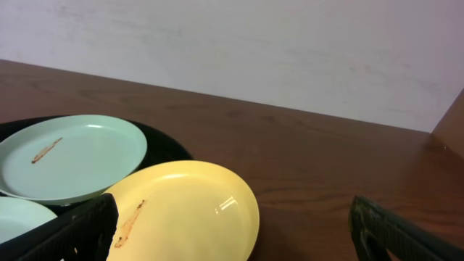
the yellow plate @ [189, 220] left-right relation to gripper: left
end effector to the pale plate @ [68, 156] axial (millimeters): 215
required lateral move for the pale plate @ [68, 156]: left
the yellow plate @ [189, 220] ahead of fingertips along the approach axis (millimeters): 128
